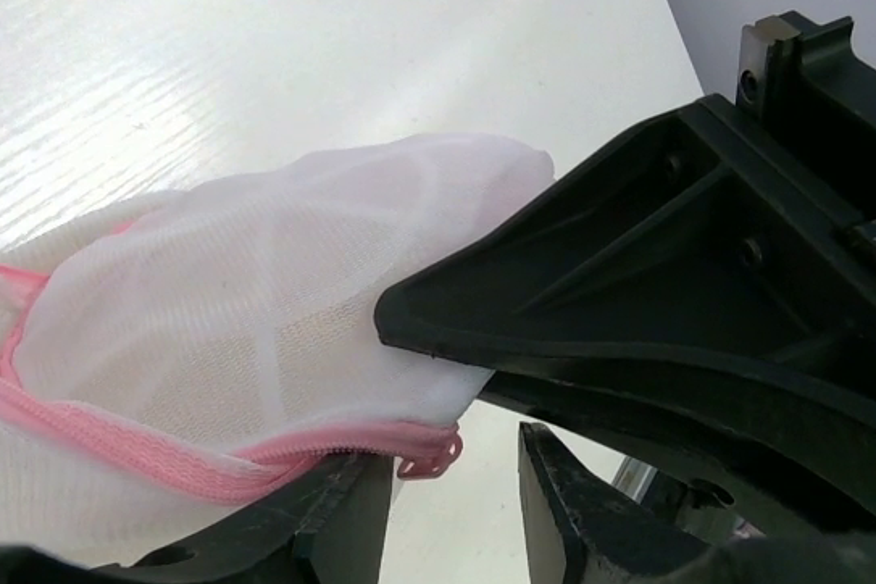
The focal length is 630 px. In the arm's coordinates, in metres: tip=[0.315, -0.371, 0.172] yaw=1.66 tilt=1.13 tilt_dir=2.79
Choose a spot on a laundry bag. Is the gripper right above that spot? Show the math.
Laundry bag: pixel (168, 354)
Where the gripper would land: (454, 431)
Gap right in the picture: about -0.047 m
Gap up in the picture: about 0.019 m
Picture right, in the arm's axes = (cos(yaw), sin(yaw)) = (cos(1.66), sin(1.66)) = (-0.089, 0.996)
Picture up, in the arm's axes = (-sin(yaw), cos(yaw)) = (-0.996, -0.089)
Move = gap right * picture right + gap up * picture up = -0.047 * (-0.089, 0.996) + 0.019 * (-0.996, -0.089) = (-0.015, -0.049) m
Goal = tip + move = (0.315, -0.371) + (-0.015, -0.049) = (0.300, -0.420) m
Distance to move = sqrt((-0.015)^2 + (-0.049)^2) = 0.051 m
Lined up (within 0.02 m)? 0.051 >= 0.02, so no
